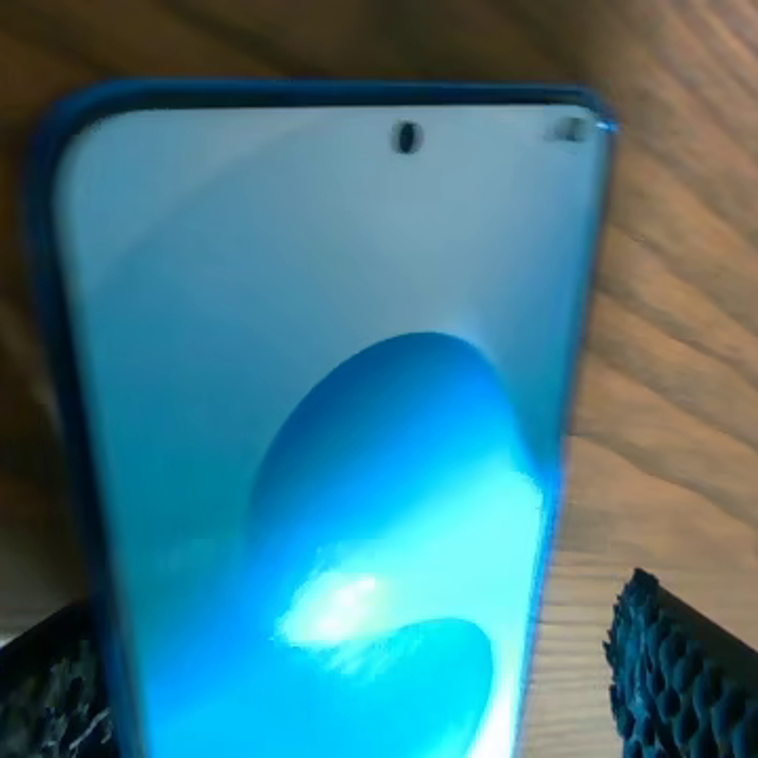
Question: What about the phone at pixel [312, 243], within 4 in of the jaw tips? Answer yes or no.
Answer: Yes.

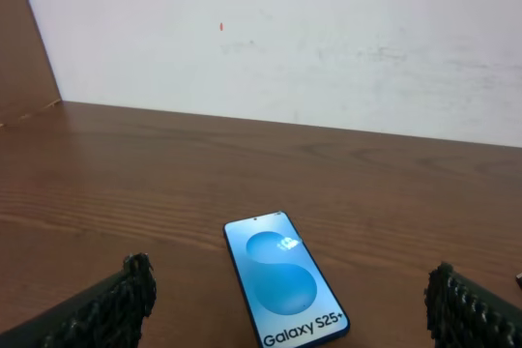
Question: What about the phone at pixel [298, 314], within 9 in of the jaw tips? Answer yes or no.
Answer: Yes.

